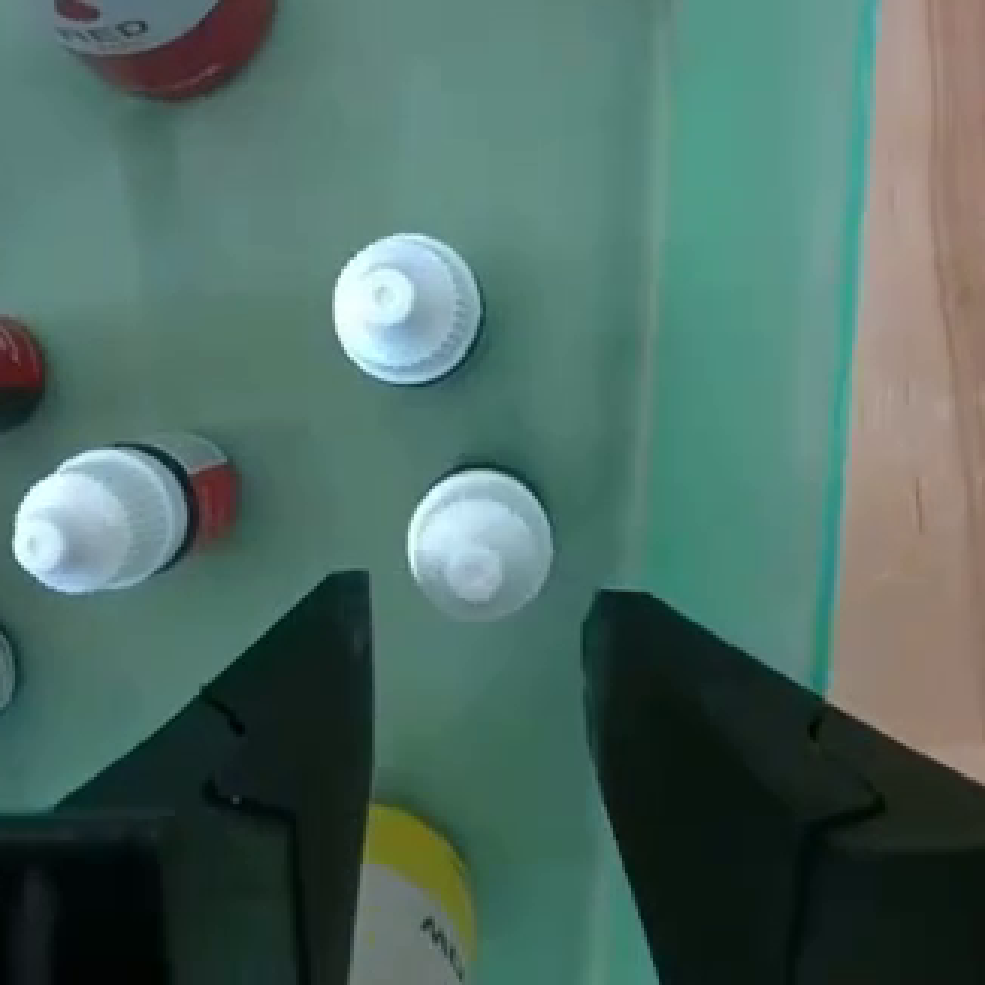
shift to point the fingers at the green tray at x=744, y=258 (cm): right by 4.1; up by 3.3
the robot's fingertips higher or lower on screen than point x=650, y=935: higher
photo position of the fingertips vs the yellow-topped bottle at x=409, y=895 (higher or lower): higher
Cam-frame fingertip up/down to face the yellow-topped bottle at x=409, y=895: down
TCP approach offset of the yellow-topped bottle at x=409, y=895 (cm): 0.6
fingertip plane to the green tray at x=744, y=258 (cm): 5.0
